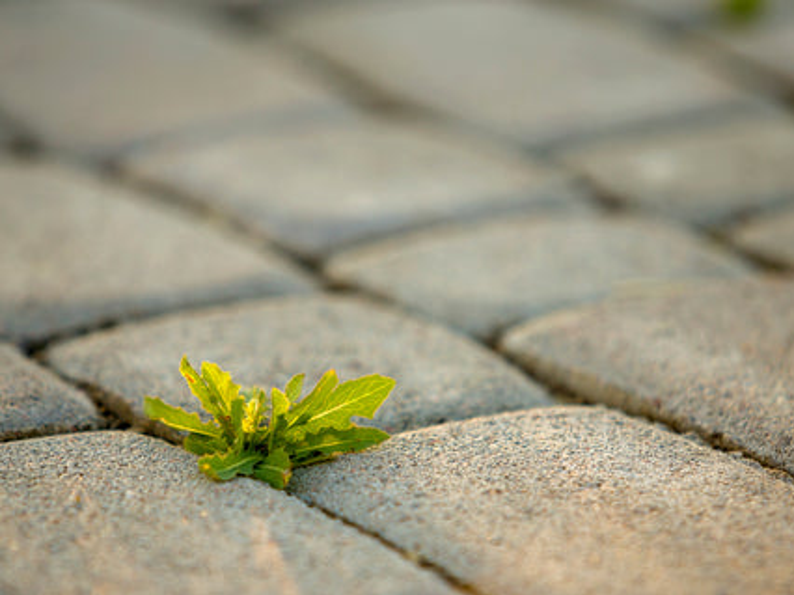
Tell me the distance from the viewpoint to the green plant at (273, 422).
Somewhere near 38.1 cm.

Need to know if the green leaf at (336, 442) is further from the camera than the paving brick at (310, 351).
no

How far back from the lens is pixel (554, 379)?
It's roughly 46.0 cm from the lens.

